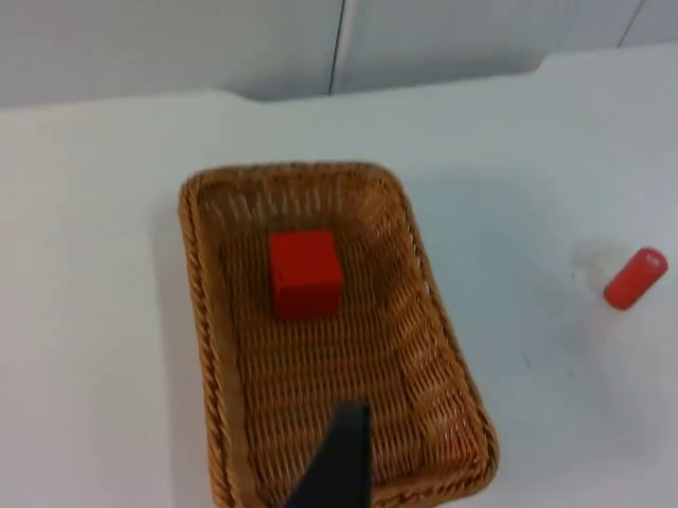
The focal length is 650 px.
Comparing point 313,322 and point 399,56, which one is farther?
point 399,56

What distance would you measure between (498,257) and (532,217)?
7.1 centimetres

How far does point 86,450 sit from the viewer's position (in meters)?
0.461

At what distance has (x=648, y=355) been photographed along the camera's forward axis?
0.580 metres

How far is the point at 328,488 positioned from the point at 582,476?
1.462ft

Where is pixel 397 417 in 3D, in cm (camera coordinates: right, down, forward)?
(4.2, 11.6, 49.6)

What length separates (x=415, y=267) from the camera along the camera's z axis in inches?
20.70

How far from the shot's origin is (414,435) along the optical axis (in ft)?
1.609

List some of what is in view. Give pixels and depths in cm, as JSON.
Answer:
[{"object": "basket", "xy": [201, 308], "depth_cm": 46.7}, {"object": "cylinder", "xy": [636, 278], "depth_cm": 57.6}, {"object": "cube", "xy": [306, 274], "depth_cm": 49.4}]

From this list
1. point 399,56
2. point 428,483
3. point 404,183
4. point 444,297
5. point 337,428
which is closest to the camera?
point 337,428

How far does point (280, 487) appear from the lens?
1.482 feet

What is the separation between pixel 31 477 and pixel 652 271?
1.673 feet

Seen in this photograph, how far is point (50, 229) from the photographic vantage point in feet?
1.857

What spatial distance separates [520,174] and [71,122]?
1.514ft

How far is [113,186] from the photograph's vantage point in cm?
60.4

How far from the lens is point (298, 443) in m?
0.472

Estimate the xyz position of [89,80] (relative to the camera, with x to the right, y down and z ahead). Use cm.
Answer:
(-25.0, -18.2, 64.5)

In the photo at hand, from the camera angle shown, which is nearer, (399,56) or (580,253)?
(580,253)
